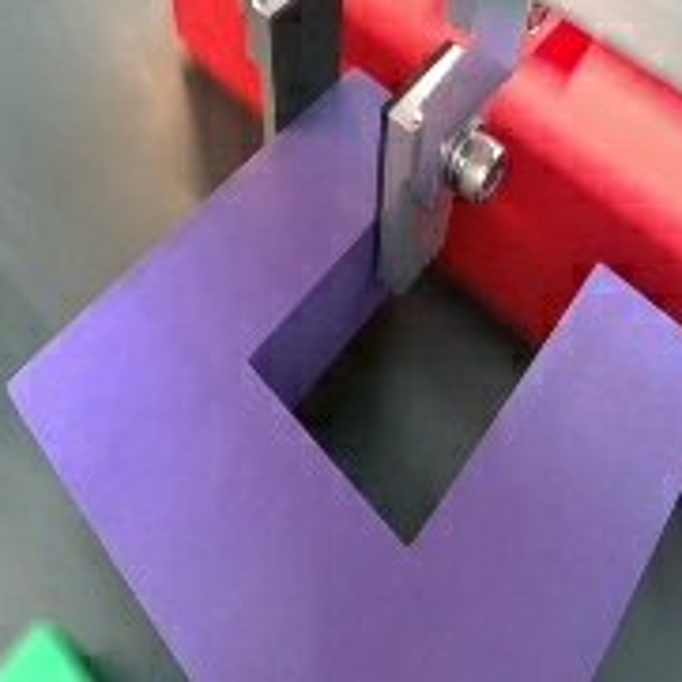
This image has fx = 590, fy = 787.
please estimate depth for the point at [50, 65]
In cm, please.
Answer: 21.6 cm
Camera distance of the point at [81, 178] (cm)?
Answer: 19.5 cm
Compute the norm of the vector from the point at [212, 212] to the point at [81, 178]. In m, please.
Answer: 0.083 m
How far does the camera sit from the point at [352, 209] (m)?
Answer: 0.142 m
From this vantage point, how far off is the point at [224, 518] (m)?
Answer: 0.107 m
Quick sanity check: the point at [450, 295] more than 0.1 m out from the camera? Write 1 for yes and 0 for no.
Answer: 1
